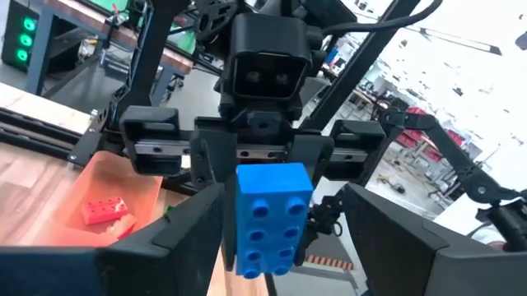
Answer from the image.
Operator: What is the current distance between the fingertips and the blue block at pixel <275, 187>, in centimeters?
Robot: 0.8 cm
